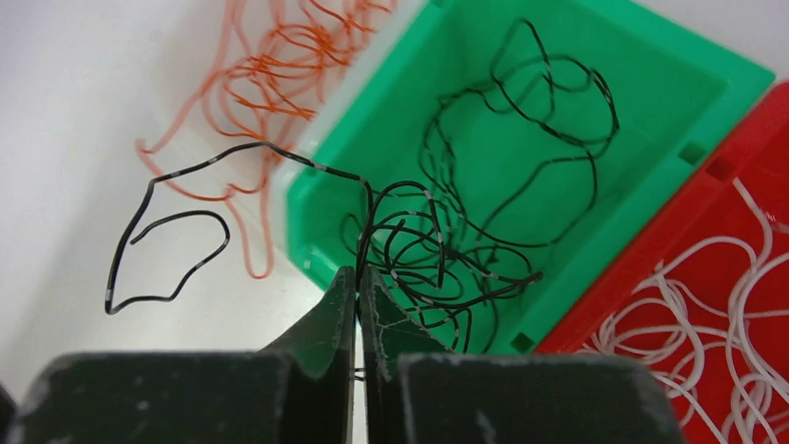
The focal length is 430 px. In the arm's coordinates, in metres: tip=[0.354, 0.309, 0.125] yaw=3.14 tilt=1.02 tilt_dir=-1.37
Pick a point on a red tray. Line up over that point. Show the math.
Red tray: at (761, 133)
Going straight down, the gripper lands at: (418, 272)
Gap right in the picture ≈ 0.130 m
Gap up in the picture ≈ 0.046 m
Picture right, in the arm's axes = (cos(yaw), sin(yaw)) = (cos(3.14), sin(3.14)) = (-1.000, 0.002)
Picture up, in the arm's axes = (-sin(yaw), cos(yaw)) = (-0.002, -1.000)
Move = gap right · picture right + gap up · picture up = 0.130 · (-1.000, 0.002) + 0.046 · (-0.002, -1.000) = (-0.130, -0.046) m
New position = tip + move = (0.354, 0.309) + (-0.130, -0.046) = (0.224, 0.263) m
Distance to move = √((-0.130)² + (-0.046)²) = 0.138 m
Lined up to begin with (within 0.02 m)? 0.138 ≥ 0.02, so no
